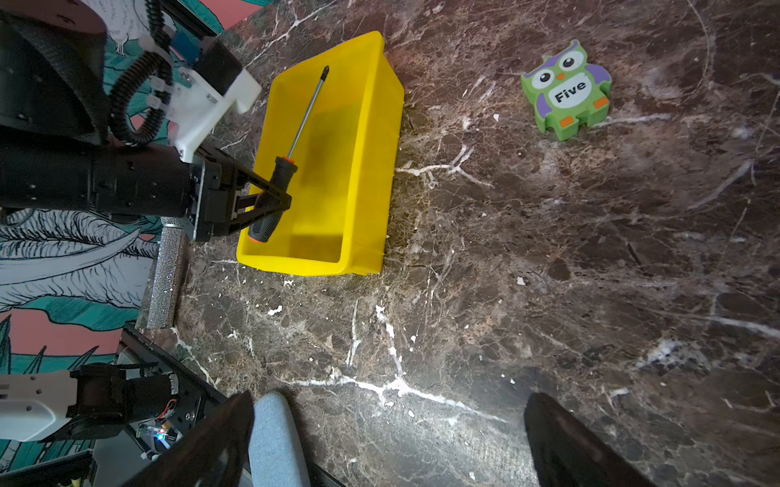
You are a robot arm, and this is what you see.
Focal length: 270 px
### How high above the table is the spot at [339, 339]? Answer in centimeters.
Approx. 0 centimeters

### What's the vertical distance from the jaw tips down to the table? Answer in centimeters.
Approx. 18 centimeters

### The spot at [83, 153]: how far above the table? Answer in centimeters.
Approx. 23 centimeters

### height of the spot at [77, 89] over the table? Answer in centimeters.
Approx. 24 centimeters

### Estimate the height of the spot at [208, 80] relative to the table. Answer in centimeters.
Approx. 18 centimeters

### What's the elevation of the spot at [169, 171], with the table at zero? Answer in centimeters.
Approx. 18 centimeters

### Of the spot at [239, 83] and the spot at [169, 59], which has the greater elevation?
The spot at [169, 59]

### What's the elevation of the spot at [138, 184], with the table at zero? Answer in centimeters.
Approx. 20 centimeters

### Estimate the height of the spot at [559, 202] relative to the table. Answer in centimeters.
Approx. 0 centimeters

